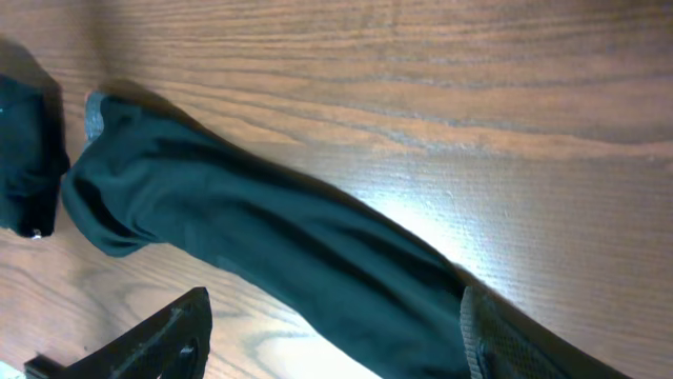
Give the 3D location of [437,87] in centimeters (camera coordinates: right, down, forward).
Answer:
(7.5, -7.1, 24.2)

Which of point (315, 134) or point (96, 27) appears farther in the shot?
point (96, 27)

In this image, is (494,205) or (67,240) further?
(67,240)

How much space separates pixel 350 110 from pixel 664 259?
225 mm

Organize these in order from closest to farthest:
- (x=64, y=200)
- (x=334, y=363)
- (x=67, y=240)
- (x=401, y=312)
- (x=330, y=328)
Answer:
1. (x=401, y=312)
2. (x=330, y=328)
3. (x=334, y=363)
4. (x=64, y=200)
5. (x=67, y=240)

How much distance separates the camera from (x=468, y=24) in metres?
0.227

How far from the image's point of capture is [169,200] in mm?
321

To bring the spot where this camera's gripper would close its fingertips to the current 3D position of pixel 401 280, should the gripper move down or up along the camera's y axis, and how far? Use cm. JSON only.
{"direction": "down", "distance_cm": 3.7}

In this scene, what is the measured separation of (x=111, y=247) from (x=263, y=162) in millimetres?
196

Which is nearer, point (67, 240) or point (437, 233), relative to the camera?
point (437, 233)

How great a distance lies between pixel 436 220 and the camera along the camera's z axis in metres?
0.259

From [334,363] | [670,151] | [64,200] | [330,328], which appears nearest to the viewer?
[670,151]

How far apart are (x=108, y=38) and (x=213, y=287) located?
0.973ft

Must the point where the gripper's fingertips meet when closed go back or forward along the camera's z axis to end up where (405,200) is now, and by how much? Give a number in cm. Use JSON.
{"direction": "forward", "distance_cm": 17.2}

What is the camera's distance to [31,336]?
57.1 centimetres

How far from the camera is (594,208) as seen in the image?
0.709 feet

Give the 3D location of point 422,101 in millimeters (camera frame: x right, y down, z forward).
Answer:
(65, -63, 249)

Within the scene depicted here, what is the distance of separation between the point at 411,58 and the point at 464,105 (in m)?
0.051

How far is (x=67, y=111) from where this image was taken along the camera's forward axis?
423 mm

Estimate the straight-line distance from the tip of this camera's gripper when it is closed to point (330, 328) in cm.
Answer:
21.1

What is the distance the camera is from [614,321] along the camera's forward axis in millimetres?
223

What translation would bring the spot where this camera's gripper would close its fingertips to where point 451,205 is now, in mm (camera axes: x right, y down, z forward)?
(88, -22, 158)

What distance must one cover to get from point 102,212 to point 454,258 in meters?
0.341

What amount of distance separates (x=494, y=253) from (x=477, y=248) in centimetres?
1.2

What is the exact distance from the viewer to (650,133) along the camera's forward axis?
198 mm

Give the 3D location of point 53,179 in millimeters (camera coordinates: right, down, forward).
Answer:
(-362, -11, 436)

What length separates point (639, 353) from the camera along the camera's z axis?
0.220 m
